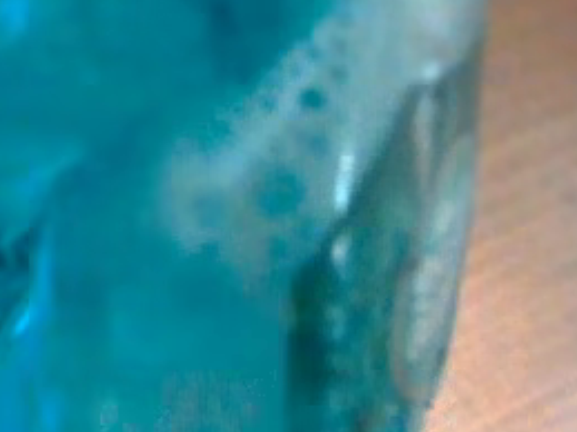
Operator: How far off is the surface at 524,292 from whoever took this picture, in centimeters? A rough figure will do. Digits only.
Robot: 14
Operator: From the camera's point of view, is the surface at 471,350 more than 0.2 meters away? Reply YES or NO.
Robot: NO
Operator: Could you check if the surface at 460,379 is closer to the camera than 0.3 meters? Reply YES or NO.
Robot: YES
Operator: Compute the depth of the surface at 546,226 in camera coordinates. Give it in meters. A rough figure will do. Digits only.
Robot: 0.13
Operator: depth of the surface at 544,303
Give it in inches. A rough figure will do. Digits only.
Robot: 6
